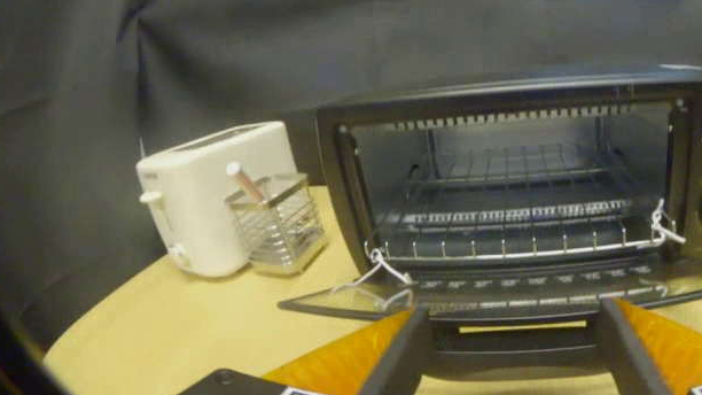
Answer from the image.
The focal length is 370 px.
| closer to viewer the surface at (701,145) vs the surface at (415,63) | the surface at (701,145) |
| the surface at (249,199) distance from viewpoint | 41.7 centimeters |
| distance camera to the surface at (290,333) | 33.8 centimeters |
